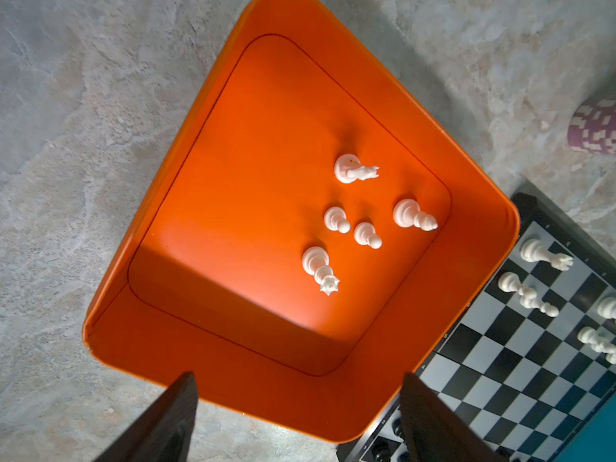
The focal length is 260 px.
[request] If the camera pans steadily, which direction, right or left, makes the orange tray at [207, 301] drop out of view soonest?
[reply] right
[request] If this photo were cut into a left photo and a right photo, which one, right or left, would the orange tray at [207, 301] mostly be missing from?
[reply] right
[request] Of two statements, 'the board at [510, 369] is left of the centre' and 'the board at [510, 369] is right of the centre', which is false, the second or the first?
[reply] the first
